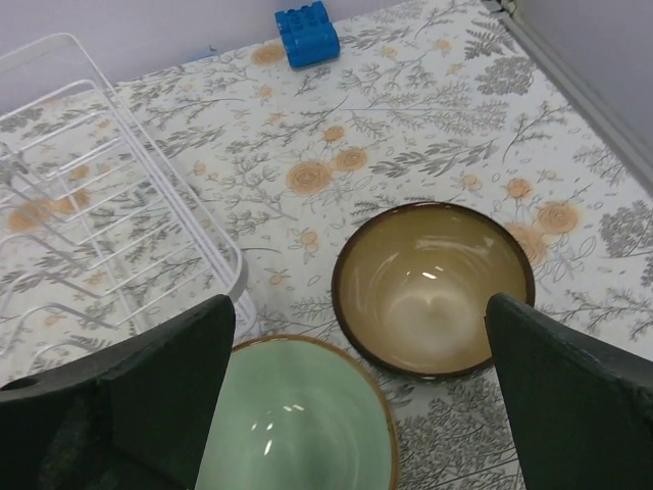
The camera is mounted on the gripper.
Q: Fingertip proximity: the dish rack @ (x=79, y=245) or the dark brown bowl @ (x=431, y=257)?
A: dark brown bowl
